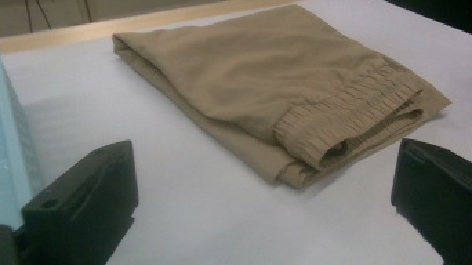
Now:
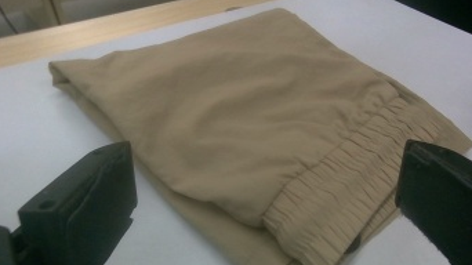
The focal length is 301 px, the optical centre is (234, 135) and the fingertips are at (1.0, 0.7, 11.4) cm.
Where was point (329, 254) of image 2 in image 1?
[321, 146]
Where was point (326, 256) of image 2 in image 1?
[319, 147]
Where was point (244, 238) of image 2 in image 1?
[260, 147]
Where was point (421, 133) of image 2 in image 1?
[403, 88]
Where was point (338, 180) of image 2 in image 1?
[333, 112]
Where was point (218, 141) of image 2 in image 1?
[241, 86]
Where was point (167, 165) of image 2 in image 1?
[202, 100]
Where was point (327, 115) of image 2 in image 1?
[328, 76]
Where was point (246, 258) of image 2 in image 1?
[260, 158]
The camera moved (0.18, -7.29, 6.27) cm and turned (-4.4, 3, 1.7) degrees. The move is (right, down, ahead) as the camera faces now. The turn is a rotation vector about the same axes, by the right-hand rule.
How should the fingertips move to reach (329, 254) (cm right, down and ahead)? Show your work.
Match in image 1: (321, 146)
Lens distortion: small
Corrected for the turn = (321, 146) rotated by (4.4, -3, -1.7) degrees = (304, 121)
Shift in y = 121 − 254 = -133 px
Pixels from centre = 121 − 135 = -14 px
Depth = (focal length × move down − pixels from centre × move ahead) ÷ shift = (301 × (-7.29) − (-14) × 6.27) ÷ (-133) = (-2194.29 − (-87.78)) ÷ (-133) = -2106.51 ÷ (-133) = 15.8 cm
Right of the camera = (x − centre x) × depth ÷ focal length = (329 − 234) × 15.8 ÷ 301 = 5.0 cm
Down from the camera = (y − centre y) × depth ÷ focal length = (254 − 135) × 15.8 ÷ 301 = 6.2 cm
Offset = (right, down, depth) − fingertips = (5.0, 6.2, 15.8) − (1.0, 0.7, 11.4) = (4.0, 5.5, 4.4) cm
Between the fingers? no
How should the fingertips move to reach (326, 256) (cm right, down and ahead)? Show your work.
Match in image 1: (319, 147)
Lens distortion: small
Corrected for the turn = (319, 147) rotated by (4.4, -3, -1.7) degrees = (302, 122)
Shift in y = 122 − 256 = -134 px
Pixels from centre = 122 − 135 = -13 px
Depth = (focal length × move down − pixels from centre × move ahead) ÷ shift = (301 × (-7.29) − (-13) × 6.27) ÷ (-134) = (-2194.29 − (-81.51)) ÷ (-134) = -2112.78 ÷ (-134) = 15.8 cm
Right of the camera = (x − centre x) × depth ÷ focal length = (326 − 234) × 15.8 ÷ 301 = 4.8 cm
Down from the camera = (y − centre y) × depth ÷ focal length = (256 − 135) × 15.8 ÷ 301 = 6.4 cm
Offset = (right, down, depth) − fingertips = (4.8, 6.4, 15.8) − (1.0, 0.7, 11.4) = (3.8, 5.7, 4.4) cm
Between the fingers? no
